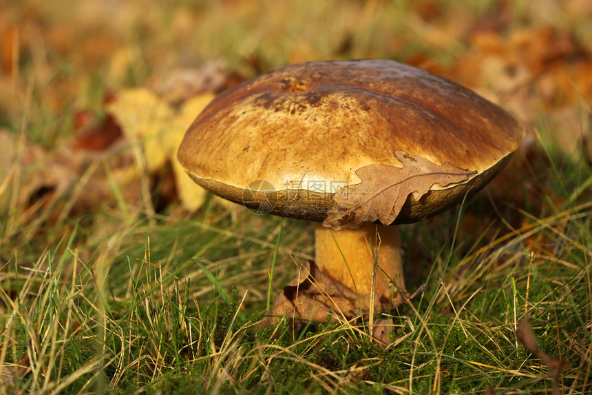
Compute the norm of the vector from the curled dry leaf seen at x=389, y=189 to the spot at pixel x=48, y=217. 24.3 cm.
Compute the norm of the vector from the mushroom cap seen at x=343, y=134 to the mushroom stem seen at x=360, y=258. 6.9 cm.
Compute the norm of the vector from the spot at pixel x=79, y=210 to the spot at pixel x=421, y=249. 21.3 cm.
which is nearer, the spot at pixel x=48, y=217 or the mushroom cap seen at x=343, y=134 The mushroom cap seen at x=343, y=134.
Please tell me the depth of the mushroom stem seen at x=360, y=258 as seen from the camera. 25.6 cm.
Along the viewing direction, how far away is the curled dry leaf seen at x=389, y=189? 20.2 cm.
